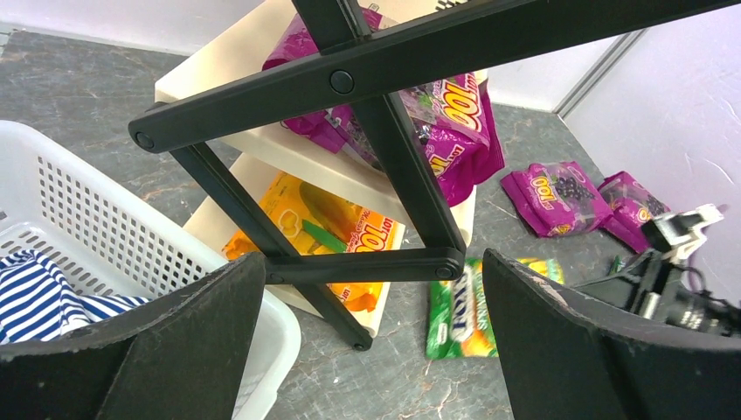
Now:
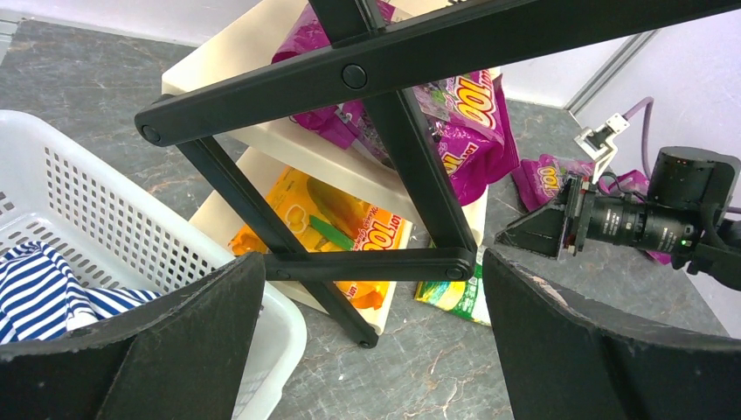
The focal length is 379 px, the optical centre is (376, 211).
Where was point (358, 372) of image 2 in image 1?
[353, 374]
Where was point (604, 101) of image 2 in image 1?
[591, 105]
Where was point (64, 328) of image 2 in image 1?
[58, 335]
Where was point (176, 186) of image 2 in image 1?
[169, 194]
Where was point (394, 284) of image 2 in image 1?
[387, 287]
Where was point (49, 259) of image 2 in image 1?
[43, 267]
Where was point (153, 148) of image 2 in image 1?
[146, 156]
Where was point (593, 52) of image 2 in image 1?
[580, 56]
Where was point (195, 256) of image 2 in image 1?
[189, 262]
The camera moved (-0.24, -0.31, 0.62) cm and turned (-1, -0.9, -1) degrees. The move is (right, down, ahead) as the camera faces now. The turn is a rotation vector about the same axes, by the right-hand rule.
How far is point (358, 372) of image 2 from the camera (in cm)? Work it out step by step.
Same point in image 1: (353, 374)
Lens distortion: small
With the camera's turn undone = (353, 374) rotated by (1, 0.9, 1) degrees = (356, 366)
Parallax in y = 366 − 372 = -6 px, too small to triangulate
Depth ≈ 41.0 cm
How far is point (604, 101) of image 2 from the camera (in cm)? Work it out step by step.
Same point in image 1: (591, 105)
Lens distortion: small
With the camera's turn undone = (591, 105) rotated by (1, 0.9, 1) degrees = (602, 101)
Parallax in x = 602 − 604 = -2 px, too small to triangulate
Depth ≈ 93.2 cm
